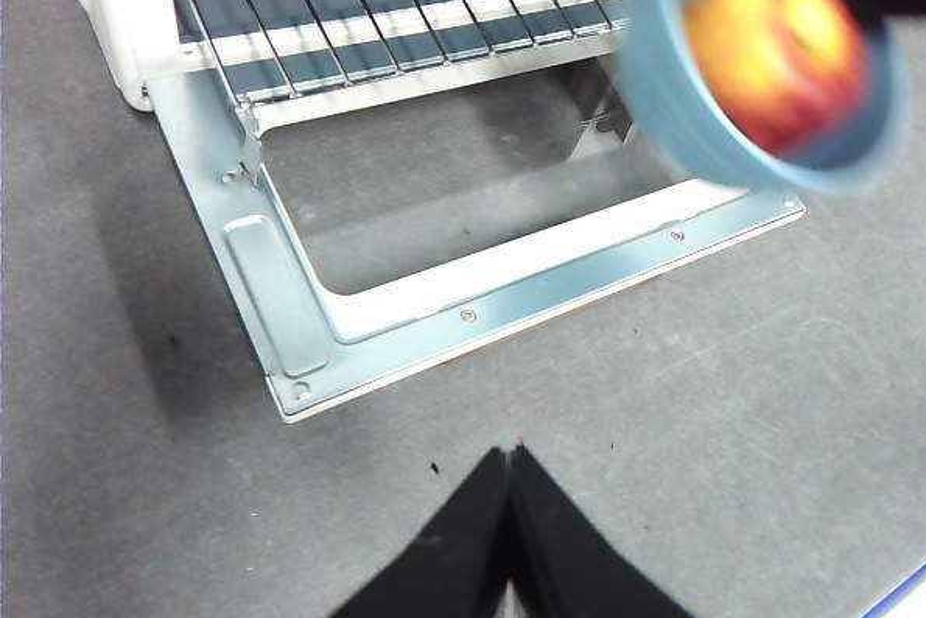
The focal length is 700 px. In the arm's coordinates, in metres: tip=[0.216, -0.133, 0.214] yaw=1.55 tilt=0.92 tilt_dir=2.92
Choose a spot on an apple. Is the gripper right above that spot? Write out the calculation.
Apple: at (775, 41)
Going straight down, the gripper lands at: (392, 610)
Error right in the image: about 0.100 m
Error up in the image: about 0.163 m
Image right, in the arm's axes = (cos(yaw), sin(yaw)) = (cos(1.55), sin(1.55)) = (0.021, 1.000)
Image up, in the arm's axes = (-sin(yaw), cos(yaw)) = (-1.000, 0.021)
Move = error right * image right + error up * image up = 0.100 * (0.021, 1.000) + 0.163 * (-1.000, 0.021) = (-0.161, 0.103) m
Target = tip + move = (0.216, -0.133) + (-0.161, 0.103) = (0.055, -0.030) m
Length of the move = sqrt((-0.161)^2 + 0.103^2) = 0.191 m
Lined up (within 0.02 m)? 0.191 >= 0.02, so no
